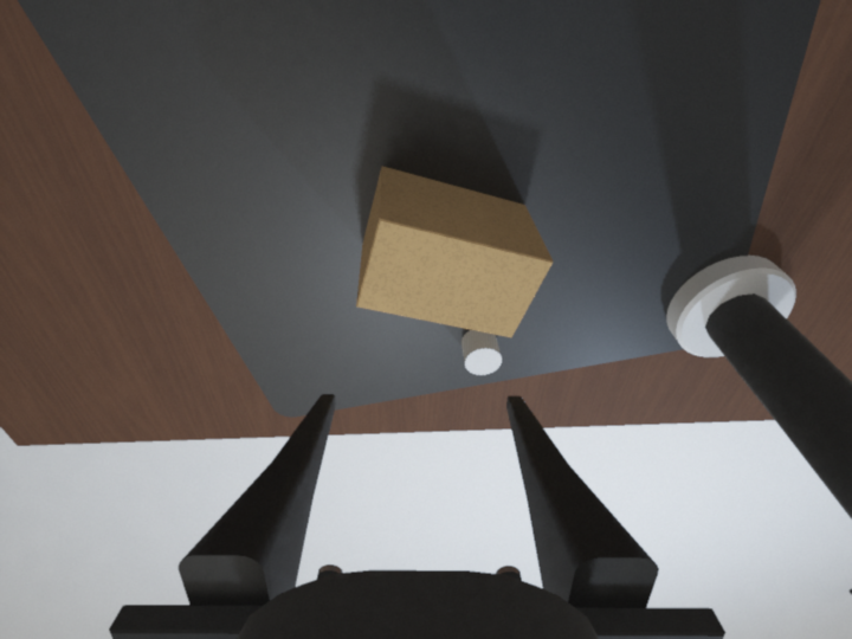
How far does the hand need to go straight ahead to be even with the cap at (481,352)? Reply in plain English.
For the fingertips to be even with the cap at (481,352), the arm must advance 17.6 cm.
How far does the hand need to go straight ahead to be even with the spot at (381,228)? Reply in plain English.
For the fingertips to be even with the spot at (381,228), the arm must advance 9.5 cm.
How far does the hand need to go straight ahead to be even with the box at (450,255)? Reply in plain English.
For the fingertips to be even with the box at (450,255), the arm must advance 10.1 cm.
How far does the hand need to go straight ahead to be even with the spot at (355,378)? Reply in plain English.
For the fingertips to be even with the spot at (355,378), the arm must advance 20.7 cm.
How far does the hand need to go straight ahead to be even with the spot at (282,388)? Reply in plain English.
For the fingertips to be even with the spot at (282,388), the arm must advance 20.6 cm.
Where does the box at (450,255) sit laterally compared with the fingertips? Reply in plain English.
The horizontal offset in the image from the tool tip to the box at (450,255) is 1.5 cm to the right.
